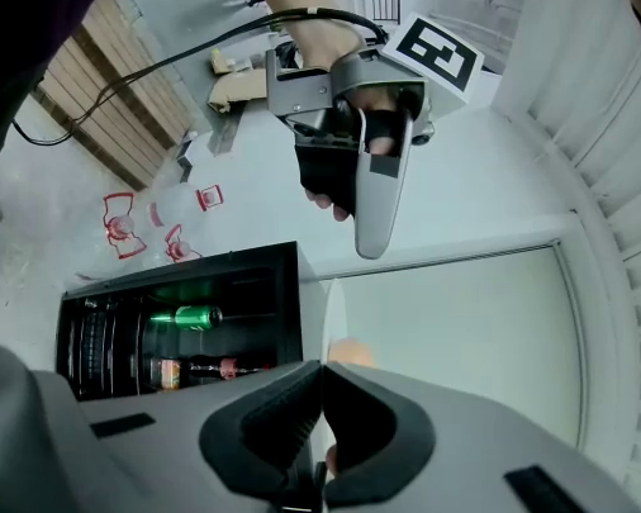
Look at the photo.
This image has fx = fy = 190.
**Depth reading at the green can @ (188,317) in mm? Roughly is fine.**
409 mm

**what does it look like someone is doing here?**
it looks like someone is using hand-held grippers around an open small fridge, maybe to move drinks in or out.

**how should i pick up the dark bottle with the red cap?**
grip it gently but firmly around the body and lift it slowly so it doesn't knock the other drinks.

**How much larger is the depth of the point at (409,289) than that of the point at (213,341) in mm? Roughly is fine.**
324 mm

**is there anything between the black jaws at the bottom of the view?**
it doesn't look like the jaws are gripping anything right now.

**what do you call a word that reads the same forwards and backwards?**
a palindrome

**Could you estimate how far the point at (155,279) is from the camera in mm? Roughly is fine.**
307 mm

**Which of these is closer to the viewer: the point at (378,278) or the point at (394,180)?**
the point at (394,180)

